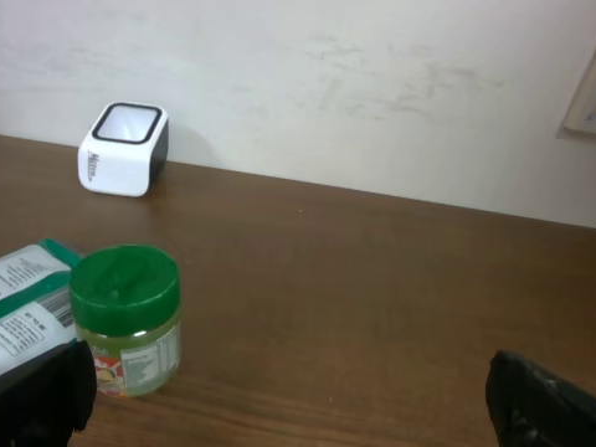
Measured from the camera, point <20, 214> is 441 mm away.
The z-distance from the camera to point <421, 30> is 522 mm.
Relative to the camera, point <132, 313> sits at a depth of 231 mm.
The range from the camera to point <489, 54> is 530 mm.
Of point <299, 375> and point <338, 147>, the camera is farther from point <338, 147>.
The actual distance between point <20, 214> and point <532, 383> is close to 511 mm.
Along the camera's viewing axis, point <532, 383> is 80 mm out.
